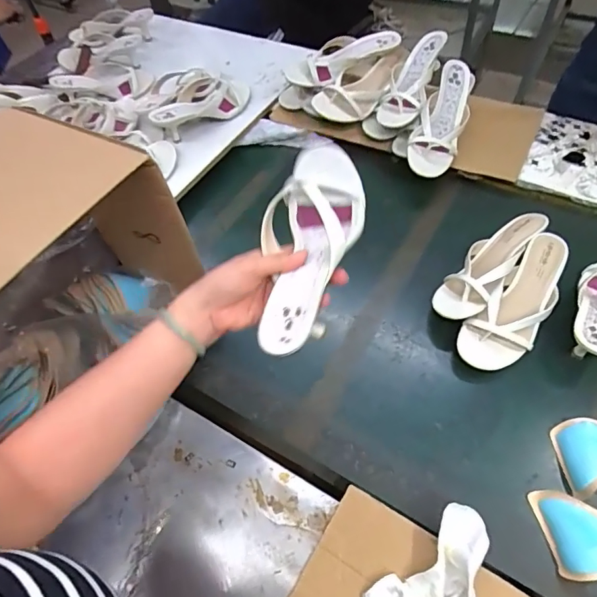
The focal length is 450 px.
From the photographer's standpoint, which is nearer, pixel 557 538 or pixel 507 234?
pixel 557 538

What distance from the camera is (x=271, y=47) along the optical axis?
1.233 m

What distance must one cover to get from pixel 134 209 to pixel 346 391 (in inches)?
14.48

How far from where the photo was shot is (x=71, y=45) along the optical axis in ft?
4.011

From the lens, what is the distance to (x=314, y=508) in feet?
1.751

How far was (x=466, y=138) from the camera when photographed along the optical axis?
1.057m

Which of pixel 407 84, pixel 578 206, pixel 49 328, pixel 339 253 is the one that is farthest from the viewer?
pixel 407 84

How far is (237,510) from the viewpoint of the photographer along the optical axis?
0.543 m

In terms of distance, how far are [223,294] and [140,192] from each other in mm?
187

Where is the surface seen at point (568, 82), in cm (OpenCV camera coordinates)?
(63.2, -50.5, 105.9)

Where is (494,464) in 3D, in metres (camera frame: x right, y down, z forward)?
(0.248, 0.210, 0.572)

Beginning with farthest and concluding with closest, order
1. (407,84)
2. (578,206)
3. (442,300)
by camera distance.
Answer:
1. (407,84)
2. (578,206)
3. (442,300)

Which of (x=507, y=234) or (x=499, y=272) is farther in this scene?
(x=507, y=234)

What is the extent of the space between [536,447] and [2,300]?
692 mm

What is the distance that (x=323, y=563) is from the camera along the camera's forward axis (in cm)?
50.1

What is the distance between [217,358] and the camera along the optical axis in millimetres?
667

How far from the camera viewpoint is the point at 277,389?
24.99 inches

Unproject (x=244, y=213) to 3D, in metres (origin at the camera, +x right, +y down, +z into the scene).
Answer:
(-0.107, -0.170, 0.904)

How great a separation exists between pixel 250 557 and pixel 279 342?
280 mm

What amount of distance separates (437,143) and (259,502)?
676 mm

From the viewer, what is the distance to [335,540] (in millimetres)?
511

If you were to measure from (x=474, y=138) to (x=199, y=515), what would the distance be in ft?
3.205
